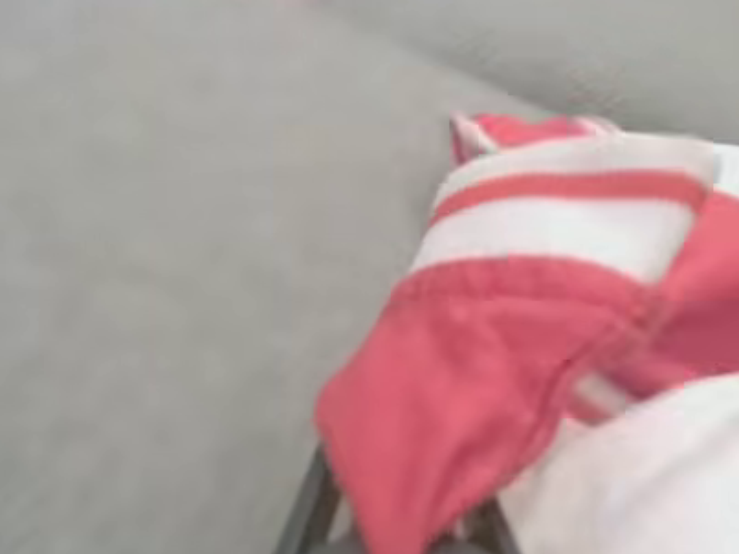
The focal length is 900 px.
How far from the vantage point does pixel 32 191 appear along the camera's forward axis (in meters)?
0.180

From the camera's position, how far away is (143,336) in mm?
163

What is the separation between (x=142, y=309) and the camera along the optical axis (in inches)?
6.59

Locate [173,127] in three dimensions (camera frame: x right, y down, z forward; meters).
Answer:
(-0.047, -0.035, 0.219)

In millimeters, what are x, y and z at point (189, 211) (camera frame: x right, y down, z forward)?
(-39, -14, 196)

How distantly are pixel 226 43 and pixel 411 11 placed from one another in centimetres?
34.8

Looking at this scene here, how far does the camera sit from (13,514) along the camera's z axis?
127 mm

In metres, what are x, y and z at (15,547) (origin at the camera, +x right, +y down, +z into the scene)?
(-0.050, 0.038, 0.124)

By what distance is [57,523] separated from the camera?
0.129 metres

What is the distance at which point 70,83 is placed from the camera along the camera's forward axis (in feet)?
0.709

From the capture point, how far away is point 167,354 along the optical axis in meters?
0.161

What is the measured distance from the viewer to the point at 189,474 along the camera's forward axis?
0.144 meters

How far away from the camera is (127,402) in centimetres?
15.0
